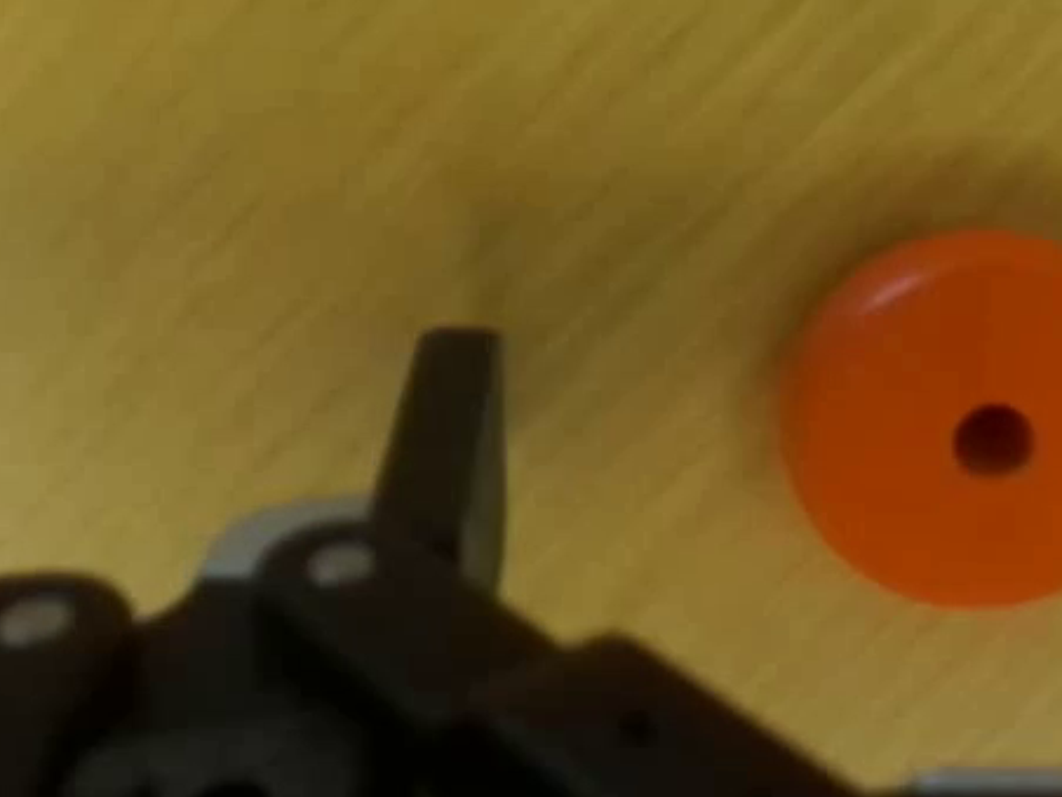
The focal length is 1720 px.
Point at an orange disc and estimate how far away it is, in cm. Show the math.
Position in the image: (978, 377)
Endpoints: (980, 231), (980, 605)
Apparent size = 605 - 231 = 374 px
Real size ≈ 3.7 cm
Distance from the camera = focal length · real size / apparent size = 1720 · 3.7 / 374 = 17.0 cm
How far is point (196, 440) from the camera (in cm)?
16.8
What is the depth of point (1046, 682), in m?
0.181
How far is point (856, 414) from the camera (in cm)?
16.1
